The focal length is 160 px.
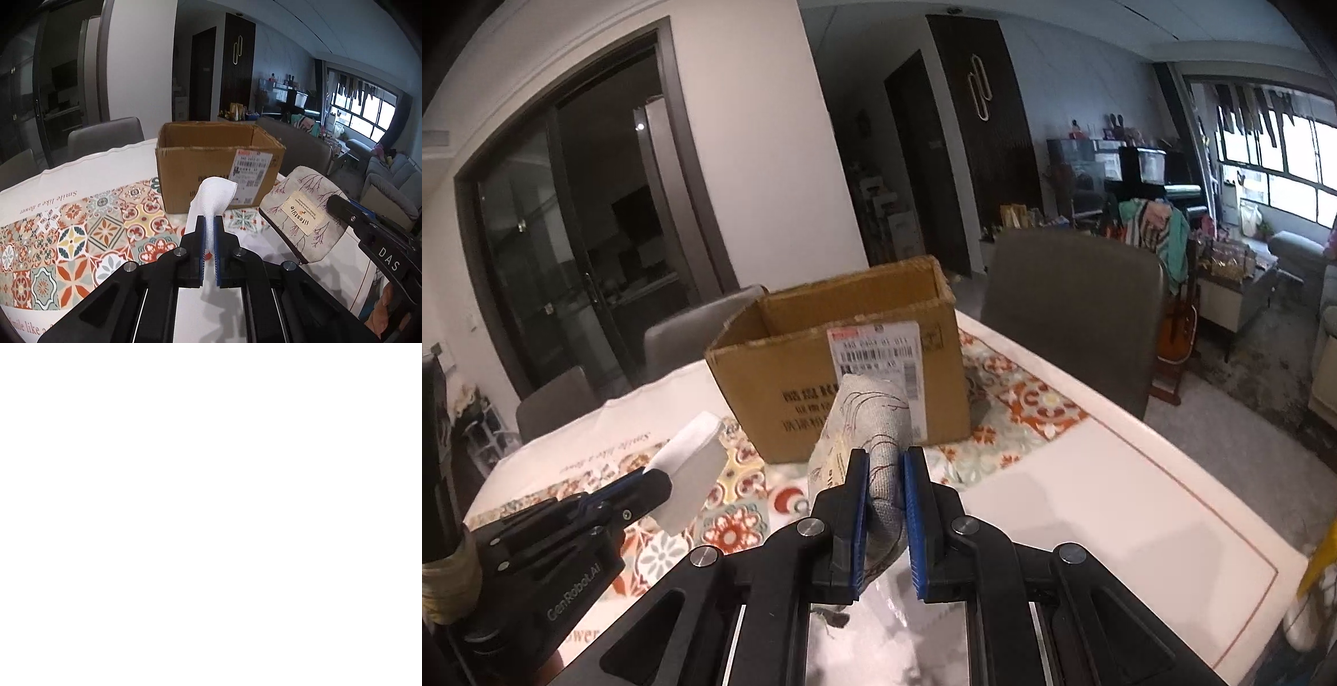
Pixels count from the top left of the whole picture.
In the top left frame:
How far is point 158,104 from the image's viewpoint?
131.5 cm

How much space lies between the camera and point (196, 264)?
0.231 ft

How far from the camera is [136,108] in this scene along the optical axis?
4.022ft

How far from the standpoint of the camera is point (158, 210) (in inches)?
13.19

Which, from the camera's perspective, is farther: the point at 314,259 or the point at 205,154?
the point at 205,154

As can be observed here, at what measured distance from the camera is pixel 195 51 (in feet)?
8.60

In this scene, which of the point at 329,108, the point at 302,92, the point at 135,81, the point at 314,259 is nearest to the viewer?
the point at 314,259

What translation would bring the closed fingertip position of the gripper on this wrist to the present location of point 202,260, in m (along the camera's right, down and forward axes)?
(-0.003, 0.006, -0.056)

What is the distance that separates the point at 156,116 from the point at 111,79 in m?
0.56

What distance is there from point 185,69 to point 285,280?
397.1cm

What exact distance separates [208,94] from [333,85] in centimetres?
409.8

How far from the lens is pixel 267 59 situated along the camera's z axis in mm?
2374

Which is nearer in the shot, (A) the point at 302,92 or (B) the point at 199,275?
(B) the point at 199,275

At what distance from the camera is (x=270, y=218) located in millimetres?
160

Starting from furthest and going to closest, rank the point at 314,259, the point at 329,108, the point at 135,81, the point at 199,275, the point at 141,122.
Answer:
the point at 329,108
the point at 141,122
the point at 135,81
the point at 314,259
the point at 199,275

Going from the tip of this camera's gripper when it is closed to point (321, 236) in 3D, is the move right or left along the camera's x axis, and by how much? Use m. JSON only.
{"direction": "right", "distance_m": 0.112}

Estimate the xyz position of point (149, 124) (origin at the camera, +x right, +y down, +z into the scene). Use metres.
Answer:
(-0.548, -0.514, 1.374)

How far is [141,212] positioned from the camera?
324mm

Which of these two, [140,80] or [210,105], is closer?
[140,80]

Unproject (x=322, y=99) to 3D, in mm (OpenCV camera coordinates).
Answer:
(3156, -2234, 3304)

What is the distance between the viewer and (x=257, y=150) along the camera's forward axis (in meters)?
0.27

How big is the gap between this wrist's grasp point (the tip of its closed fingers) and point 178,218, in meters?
0.20

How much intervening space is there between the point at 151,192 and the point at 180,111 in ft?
11.30

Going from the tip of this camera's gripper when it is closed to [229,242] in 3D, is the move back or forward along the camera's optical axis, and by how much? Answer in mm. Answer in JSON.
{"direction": "back", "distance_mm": 45}

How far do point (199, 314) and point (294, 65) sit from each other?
14.334 feet

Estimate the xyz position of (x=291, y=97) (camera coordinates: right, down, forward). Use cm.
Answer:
(189.8, -189.6, 302.4)

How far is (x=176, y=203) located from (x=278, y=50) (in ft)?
12.26
